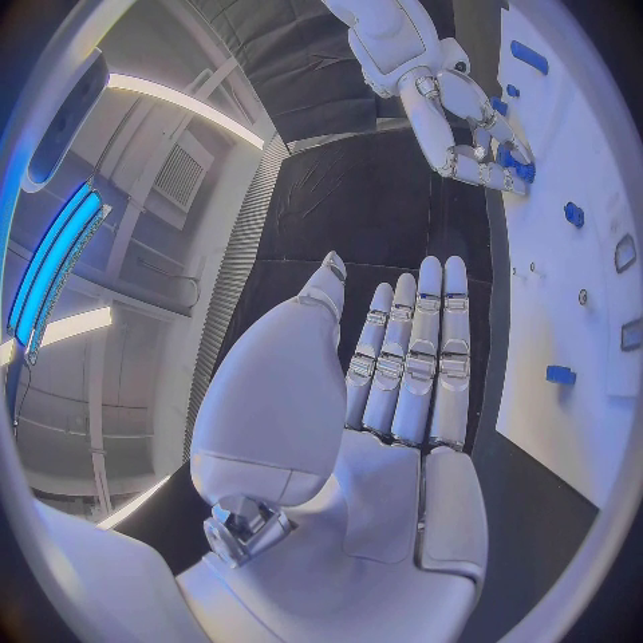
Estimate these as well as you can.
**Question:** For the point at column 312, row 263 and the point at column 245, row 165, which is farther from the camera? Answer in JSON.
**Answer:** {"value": "point at column 245, row 165"}

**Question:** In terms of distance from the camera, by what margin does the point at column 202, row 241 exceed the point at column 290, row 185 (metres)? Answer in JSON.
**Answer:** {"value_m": 0.4}

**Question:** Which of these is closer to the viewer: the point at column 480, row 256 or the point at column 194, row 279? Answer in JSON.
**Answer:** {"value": "point at column 480, row 256"}

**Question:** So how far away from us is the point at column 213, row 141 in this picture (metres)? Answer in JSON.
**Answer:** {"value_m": 1.6}

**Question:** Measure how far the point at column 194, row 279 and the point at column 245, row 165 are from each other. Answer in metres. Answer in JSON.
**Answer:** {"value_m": 1.1}

